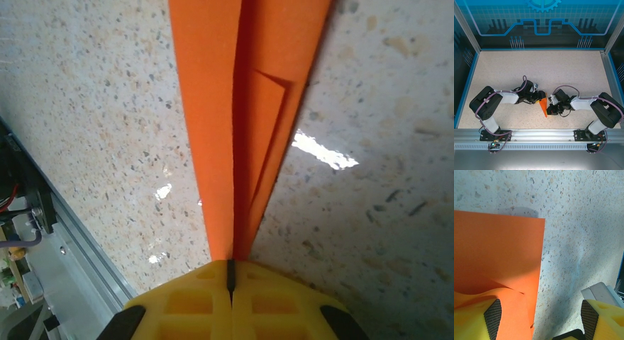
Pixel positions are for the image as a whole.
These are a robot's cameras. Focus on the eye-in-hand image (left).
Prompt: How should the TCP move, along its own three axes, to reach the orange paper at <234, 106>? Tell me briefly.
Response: It's 0.000 meters right, 0.056 meters up and 0.004 meters forward.

